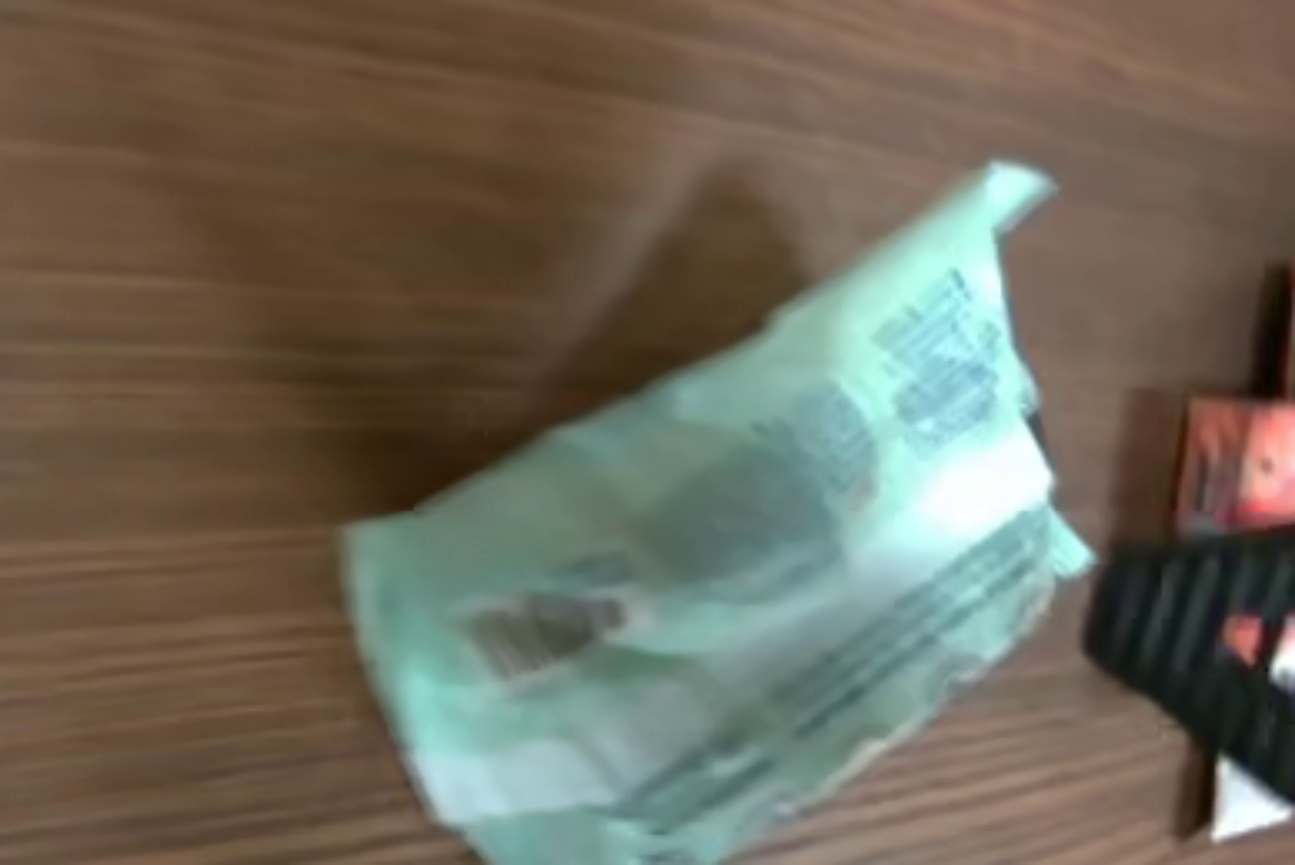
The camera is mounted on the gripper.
Prompt: Along its longest axis, how long is the packet, in centimetres?
Response: 11.3

Prompt: With the gripper opened to 3.5cm, will the packet fit between the fingers? Write 1 for yes and 0 for no.
Response: 0

Prompt: Checking: how far is the packet from my camera right now, in centimetres?
Response: 16.1

